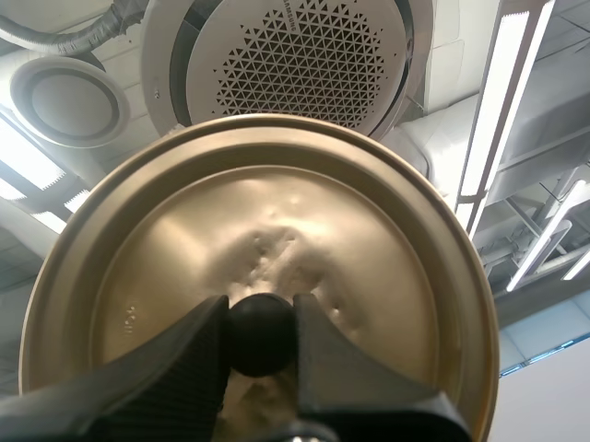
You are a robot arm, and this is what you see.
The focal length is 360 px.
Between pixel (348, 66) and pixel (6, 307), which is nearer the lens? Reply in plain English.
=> Out of pixel (6, 307) and pixel (348, 66), closest to the camera is pixel (348, 66).
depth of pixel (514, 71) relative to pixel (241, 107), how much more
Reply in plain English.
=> Pixel (514, 71) is farther from the camera than pixel (241, 107) by 1.0 feet.
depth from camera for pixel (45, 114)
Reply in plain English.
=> The camera is separated from pixel (45, 114) by 3.7 feet.
